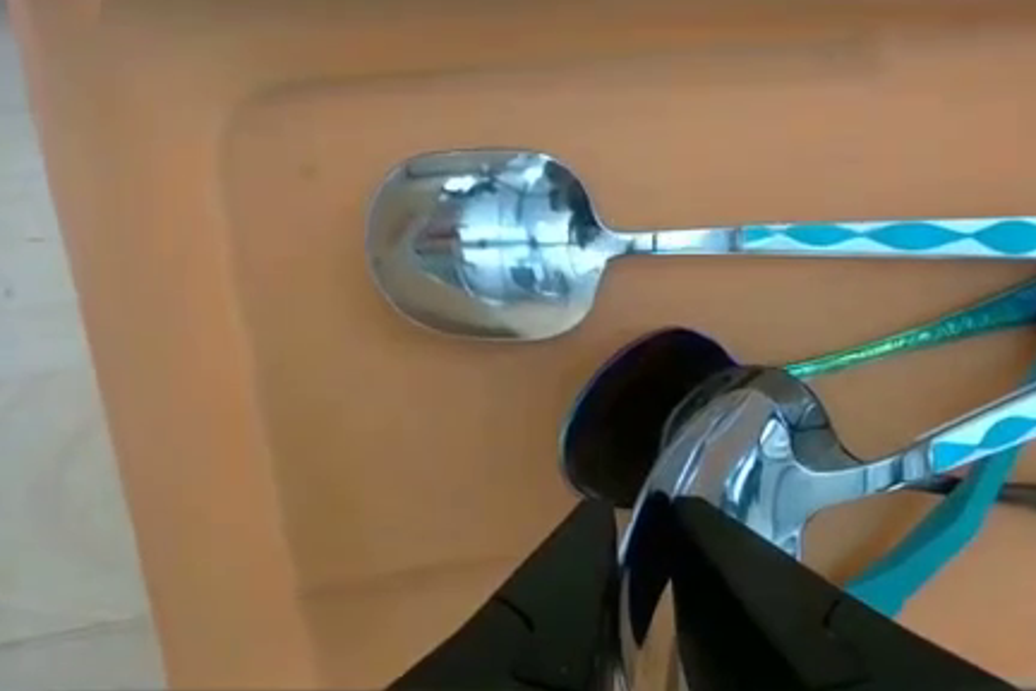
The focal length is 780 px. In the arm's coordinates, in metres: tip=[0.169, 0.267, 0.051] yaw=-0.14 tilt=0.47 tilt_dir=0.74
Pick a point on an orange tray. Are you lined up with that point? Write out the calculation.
Orange tray: at (149, 308)
Spot straight below the gripper: (533, 483)
Offset right in the image ≈ -0.071 m
Offset up in the image ≈ 0.034 m
Image right, in the arm's axes = (cos(yaw), sin(yaw)) = (cos(-0.14), sin(-0.14)) = (0.990, -0.140)
Image up, in the arm's axes = (-sin(yaw), cos(yaw)) = (0.140, 0.990)
Move = offset right · image right + offset up · image up = -0.071 · (0.990, -0.140) + 0.034 · (0.140, 0.990) = (-0.066, 0.044) m
Target = tip + move = (0.169, 0.267) + (-0.066, 0.044) = (0.103, 0.311) m
Length of the move = √((-0.066)² + 0.044²) = 0.079 m
Lined up (within 0.02 m)? 0.079 ≥ 0.02, so no
